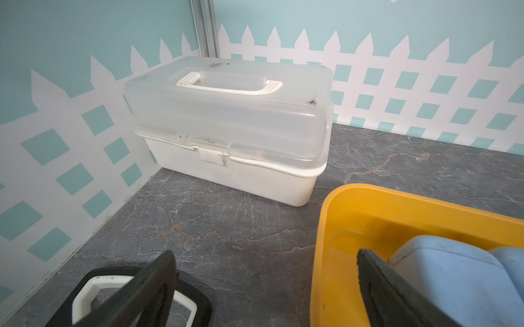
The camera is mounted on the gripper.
Q1. what's the in-plane offset to the white bin at 233,121 from the tool tip's line
(A) right: 3.1 centimetres, then down: 3.5 centimetres (B) right: 3.1 centimetres, then up: 3.5 centimetres (C) left: 3.1 centimetres, then down: 3.5 centimetres (D) left: 3.1 centimetres, then up: 3.5 centimetres
A1. D

Q2. How much left-right adjustment before the fingers are lined up with the yellow tray at 372,217?
(A) right: 11.9 centimetres (B) left: 11.9 centimetres
A2. A

Q3. Give the along-axis distance from the fingertip plane to the yellow tray at 372,217.
(A) 2.7 centimetres (B) 4.9 centimetres (C) 9.0 centimetres
A3. C

